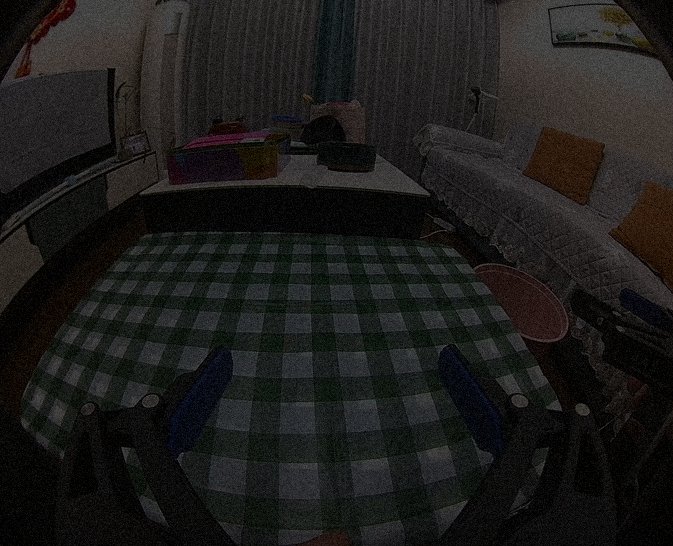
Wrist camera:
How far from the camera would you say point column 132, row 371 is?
204 mm

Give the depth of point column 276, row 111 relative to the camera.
1838 mm

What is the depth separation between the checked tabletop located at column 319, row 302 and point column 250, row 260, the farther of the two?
74 mm

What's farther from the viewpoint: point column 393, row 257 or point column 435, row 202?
Point column 435, row 202

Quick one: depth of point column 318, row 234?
484 mm

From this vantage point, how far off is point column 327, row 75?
1630 mm

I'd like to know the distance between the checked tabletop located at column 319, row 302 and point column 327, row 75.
2086 mm

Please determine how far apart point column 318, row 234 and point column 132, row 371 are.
386 mm

